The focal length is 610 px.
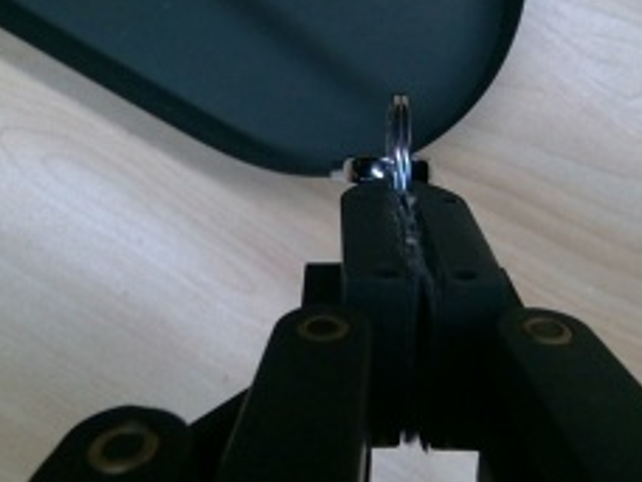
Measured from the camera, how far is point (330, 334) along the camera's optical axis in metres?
0.08

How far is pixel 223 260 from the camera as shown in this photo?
260 millimetres

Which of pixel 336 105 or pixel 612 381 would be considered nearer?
pixel 612 381

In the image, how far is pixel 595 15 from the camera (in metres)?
0.24

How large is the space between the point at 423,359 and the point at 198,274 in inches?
7.44

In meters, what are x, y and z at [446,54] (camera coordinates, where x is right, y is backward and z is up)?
(0.051, -0.243, 0.076)

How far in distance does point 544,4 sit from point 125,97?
0.17 m

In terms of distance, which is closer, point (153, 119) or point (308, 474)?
point (308, 474)

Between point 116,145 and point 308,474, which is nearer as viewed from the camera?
point 308,474

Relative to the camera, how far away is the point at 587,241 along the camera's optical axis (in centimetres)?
25.3

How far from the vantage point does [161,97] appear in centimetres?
25.1

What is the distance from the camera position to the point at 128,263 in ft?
0.86

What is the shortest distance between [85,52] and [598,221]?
8.80 inches

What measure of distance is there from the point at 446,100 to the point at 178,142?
11.1cm

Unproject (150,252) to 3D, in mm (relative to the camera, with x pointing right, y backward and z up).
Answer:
(-71, -261, -4)

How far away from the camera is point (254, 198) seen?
0.841 feet

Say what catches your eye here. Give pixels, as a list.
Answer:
- thin metal key ring (398, 139)

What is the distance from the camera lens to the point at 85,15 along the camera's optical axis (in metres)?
0.25
